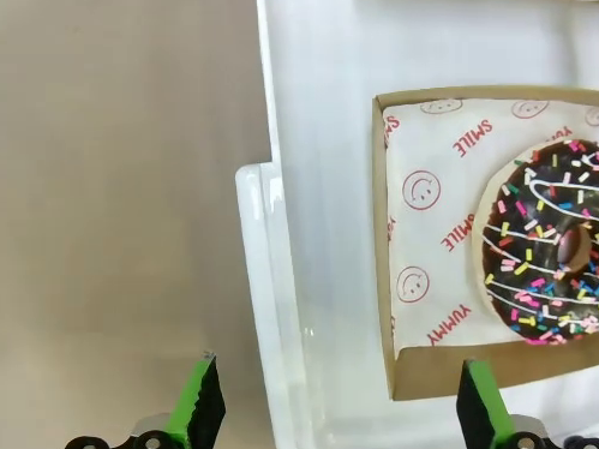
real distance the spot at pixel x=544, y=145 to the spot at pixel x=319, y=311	12.8 cm.
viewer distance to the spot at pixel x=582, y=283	16.4 cm.
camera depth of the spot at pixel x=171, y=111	19.9 cm.
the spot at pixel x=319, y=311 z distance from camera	20.3 cm.
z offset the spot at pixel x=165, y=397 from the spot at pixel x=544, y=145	6.5 cm.
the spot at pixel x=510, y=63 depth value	18.0 cm.
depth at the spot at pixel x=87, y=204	21.0 cm.
